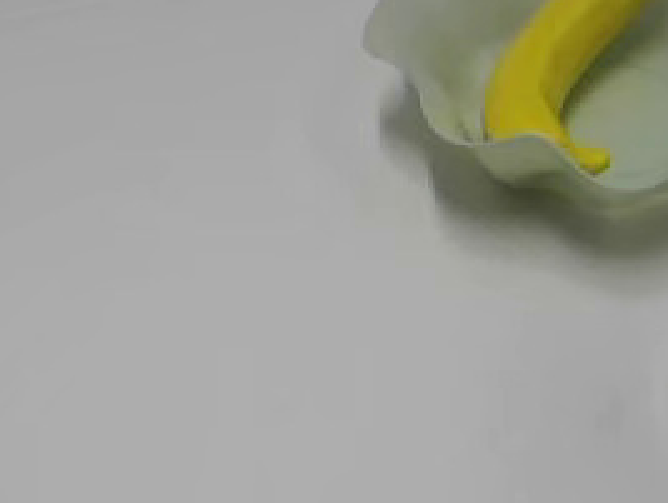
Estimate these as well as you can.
range to the spot at 471,421: 45 centimeters
which farther the spot at 33,296 vs the spot at 624,76: The spot at 624,76
depth of the spot at 108,248: 54 centimeters
the spot at 241,501 distance from viewpoint: 43 centimeters
depth of the spot at 469,226: 53 centimeters
camera-to-spot at 113,404 distance: 47 centimeters
